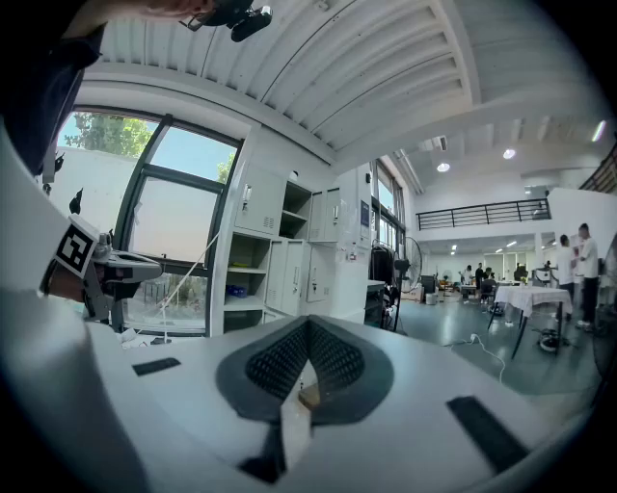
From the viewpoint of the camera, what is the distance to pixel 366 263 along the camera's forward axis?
244.7 cm

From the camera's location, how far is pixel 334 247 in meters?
1.272

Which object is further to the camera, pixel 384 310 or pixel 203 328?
pixel 384 310

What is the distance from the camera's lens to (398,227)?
14.859 ft

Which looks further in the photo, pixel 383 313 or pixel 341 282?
pixel 383 313

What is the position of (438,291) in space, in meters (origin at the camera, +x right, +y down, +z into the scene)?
(4.789, 1.690, 4.145)

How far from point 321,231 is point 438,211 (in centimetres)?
630.1

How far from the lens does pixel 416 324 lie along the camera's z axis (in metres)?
2.043

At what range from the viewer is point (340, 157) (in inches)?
72.57

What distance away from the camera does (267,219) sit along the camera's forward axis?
897 mm

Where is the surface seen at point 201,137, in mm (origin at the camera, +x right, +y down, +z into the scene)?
(-1184, -1217, 1193)

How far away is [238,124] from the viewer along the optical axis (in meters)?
1.198

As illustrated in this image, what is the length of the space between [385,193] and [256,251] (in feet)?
14.458

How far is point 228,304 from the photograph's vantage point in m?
0.727

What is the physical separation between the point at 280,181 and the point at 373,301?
1.974 meters

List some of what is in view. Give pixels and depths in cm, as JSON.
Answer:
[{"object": "open doors", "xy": [289, 274], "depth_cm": 79.9}]

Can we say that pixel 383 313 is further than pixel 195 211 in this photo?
Yes

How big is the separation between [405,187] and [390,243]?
3058 mm
